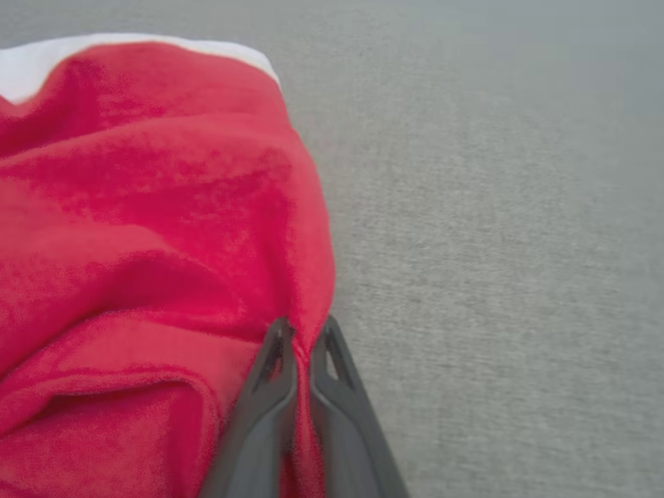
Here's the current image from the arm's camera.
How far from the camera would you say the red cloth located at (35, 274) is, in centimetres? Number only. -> 10
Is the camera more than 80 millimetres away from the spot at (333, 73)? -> yep
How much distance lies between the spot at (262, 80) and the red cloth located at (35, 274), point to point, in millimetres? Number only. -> 96
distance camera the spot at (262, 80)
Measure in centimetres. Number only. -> 15
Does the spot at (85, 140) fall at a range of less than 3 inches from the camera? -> nope
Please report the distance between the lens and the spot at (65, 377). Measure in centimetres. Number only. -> 9
